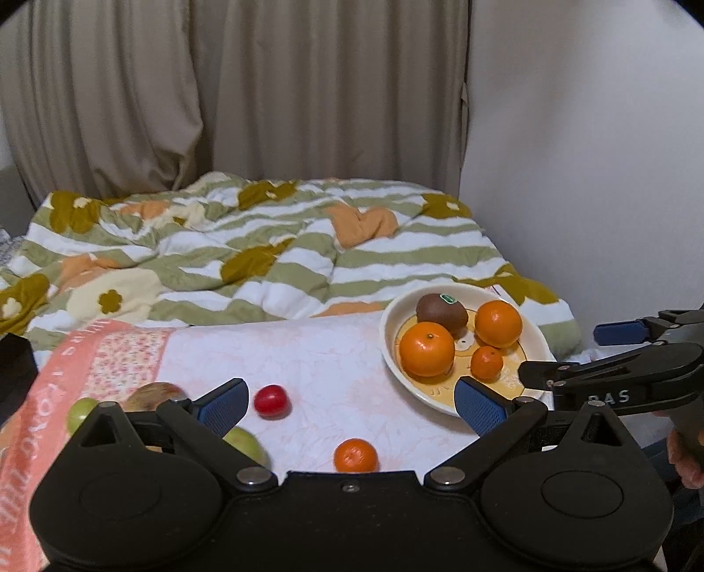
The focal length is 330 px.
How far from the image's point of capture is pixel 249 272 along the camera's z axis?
758mm

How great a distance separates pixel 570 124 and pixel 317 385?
0.916 m

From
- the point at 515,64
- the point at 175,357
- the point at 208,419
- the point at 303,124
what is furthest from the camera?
the point at 303,124

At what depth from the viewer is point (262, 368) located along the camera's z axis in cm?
34.3

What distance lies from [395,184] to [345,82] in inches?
19.15

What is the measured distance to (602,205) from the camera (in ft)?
2.037

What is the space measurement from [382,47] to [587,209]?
38.71 inches

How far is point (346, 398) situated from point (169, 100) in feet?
4.176

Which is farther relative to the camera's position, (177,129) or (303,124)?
(303,124)

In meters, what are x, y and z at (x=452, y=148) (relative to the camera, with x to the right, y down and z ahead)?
(0.434, -0.680, 1.255)

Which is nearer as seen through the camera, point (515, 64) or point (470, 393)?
point (470, 393)

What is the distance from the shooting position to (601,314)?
67.3 cm

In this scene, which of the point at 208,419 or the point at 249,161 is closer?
the point at 208,419

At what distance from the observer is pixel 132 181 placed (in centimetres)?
110.4

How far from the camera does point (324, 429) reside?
0.293 meters

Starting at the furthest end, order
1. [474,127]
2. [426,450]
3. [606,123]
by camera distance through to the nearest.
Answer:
1. [474,127]
2. [606,123]
3. [426,450]

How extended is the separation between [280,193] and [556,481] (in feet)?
4.096

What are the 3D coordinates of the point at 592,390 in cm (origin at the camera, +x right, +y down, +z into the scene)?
(12.3, 4.3, 13.1)

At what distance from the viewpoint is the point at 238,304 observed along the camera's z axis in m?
0.628

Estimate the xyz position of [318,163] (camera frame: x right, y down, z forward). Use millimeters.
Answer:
(-146, -628, 1352)

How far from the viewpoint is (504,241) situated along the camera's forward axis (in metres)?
1.089

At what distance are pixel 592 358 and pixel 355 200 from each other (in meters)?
0.916

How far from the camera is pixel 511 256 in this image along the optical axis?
1058mm
